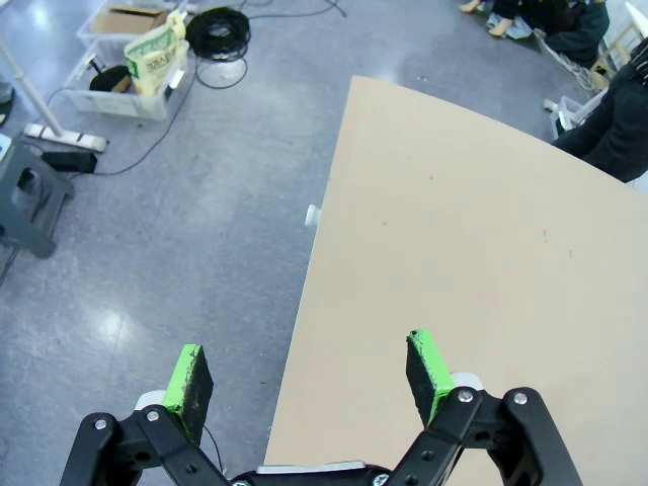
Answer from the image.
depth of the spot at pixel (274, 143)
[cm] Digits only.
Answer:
155.1
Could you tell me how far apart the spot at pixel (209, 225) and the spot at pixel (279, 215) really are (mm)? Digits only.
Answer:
292
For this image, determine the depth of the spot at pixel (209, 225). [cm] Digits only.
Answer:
141.5
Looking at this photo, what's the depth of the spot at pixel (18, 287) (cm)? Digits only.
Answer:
123.4
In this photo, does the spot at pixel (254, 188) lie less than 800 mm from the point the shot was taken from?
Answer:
No
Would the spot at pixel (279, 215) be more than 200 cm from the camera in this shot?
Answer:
No
